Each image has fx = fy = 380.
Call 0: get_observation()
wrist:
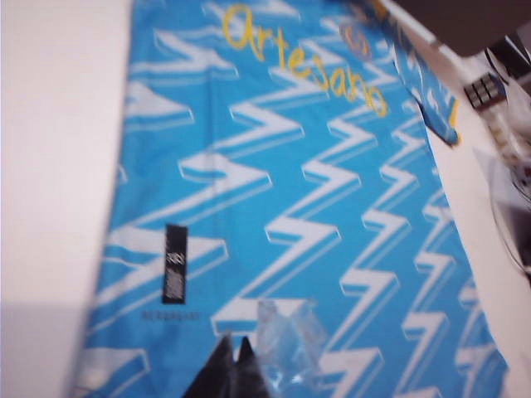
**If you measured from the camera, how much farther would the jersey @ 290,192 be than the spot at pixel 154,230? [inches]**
3.9

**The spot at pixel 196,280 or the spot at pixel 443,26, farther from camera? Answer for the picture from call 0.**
spot at pixel 443,26

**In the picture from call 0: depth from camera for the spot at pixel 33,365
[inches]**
7.2

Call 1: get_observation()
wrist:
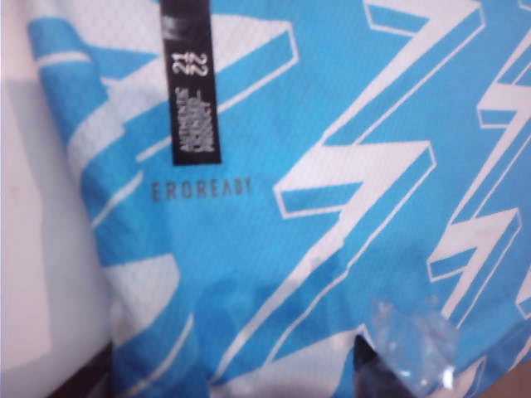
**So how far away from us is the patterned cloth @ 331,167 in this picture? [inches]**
5.7

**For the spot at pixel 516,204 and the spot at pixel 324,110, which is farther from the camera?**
spot at pixel 516,204

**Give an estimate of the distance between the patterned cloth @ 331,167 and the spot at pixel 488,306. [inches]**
5.2

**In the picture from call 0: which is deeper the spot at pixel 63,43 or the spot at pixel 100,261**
spot at pixel 63,43

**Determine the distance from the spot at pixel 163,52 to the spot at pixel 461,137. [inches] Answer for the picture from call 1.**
5.9

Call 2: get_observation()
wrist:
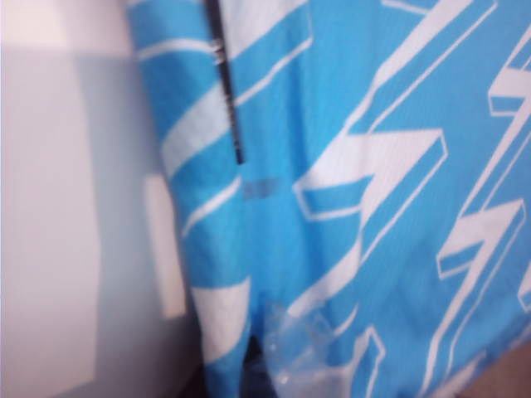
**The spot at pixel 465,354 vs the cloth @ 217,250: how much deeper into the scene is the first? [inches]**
3.1

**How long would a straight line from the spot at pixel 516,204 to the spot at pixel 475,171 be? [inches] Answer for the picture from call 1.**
1.9

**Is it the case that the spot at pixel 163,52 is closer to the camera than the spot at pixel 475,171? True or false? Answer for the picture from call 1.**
true

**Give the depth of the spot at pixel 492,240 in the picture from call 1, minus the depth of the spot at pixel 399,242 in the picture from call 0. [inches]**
-8.7

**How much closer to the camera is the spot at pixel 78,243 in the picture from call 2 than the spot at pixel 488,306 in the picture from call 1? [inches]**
4.8

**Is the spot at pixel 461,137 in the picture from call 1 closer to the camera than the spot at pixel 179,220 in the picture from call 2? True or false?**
false

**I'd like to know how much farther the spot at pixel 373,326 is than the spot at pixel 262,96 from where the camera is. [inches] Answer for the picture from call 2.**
1.3

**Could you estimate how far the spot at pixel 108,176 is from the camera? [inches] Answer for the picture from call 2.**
3.4

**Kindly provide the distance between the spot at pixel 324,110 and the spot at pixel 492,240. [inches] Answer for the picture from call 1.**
5.2

